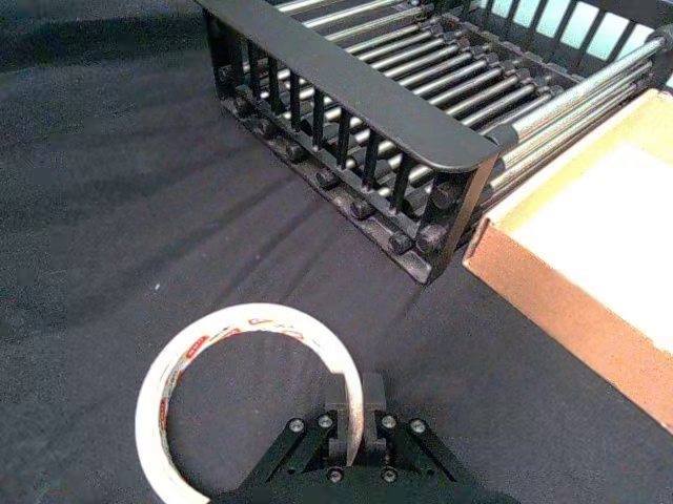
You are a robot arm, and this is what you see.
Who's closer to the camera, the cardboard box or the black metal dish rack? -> the black metal dish rack
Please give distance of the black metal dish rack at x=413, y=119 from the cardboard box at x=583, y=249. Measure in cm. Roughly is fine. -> 15 centimetres
